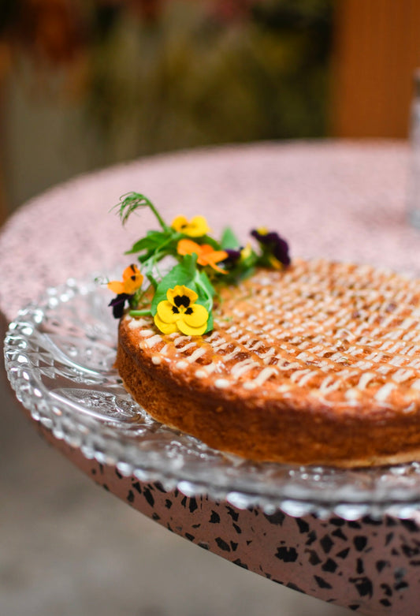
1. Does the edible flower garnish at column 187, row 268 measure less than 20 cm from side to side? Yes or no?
yes
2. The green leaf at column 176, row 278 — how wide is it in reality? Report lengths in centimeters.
2
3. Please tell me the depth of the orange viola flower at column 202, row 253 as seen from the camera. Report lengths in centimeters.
51
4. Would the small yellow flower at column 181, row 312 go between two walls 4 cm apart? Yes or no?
yes
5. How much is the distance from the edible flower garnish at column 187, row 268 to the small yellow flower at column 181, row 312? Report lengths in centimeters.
3
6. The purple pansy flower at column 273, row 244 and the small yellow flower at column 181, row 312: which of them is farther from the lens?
purple pansy flower
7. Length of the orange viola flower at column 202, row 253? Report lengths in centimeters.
3
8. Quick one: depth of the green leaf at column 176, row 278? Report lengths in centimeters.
48
